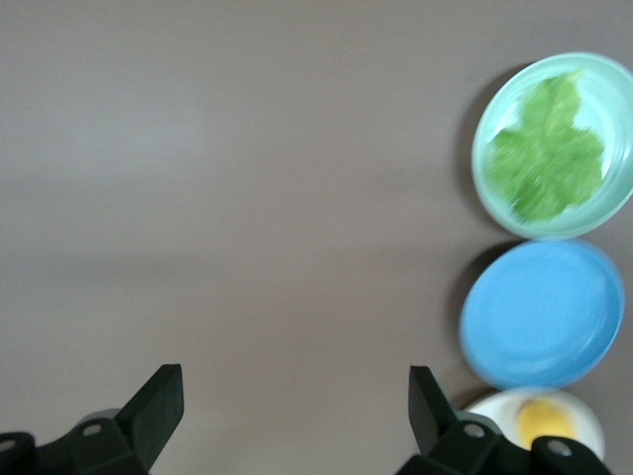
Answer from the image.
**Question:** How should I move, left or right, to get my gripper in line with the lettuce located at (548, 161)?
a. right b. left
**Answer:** a

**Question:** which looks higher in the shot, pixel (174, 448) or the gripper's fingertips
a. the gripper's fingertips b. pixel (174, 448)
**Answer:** a

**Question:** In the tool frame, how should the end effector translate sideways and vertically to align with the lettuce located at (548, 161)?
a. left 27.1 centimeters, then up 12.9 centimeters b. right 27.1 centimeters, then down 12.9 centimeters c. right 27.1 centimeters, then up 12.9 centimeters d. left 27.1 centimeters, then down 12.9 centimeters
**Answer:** c

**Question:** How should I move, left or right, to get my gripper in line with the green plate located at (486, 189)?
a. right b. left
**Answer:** a

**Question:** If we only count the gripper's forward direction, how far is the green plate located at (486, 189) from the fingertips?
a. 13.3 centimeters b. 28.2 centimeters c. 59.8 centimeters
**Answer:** b

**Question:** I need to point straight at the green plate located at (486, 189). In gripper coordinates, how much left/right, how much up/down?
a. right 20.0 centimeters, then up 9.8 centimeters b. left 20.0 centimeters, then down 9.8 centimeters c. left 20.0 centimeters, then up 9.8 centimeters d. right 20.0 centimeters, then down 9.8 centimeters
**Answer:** a

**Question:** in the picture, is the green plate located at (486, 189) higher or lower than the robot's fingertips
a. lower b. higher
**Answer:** b

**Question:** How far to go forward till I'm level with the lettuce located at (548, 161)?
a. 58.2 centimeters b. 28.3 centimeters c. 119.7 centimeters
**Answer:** b

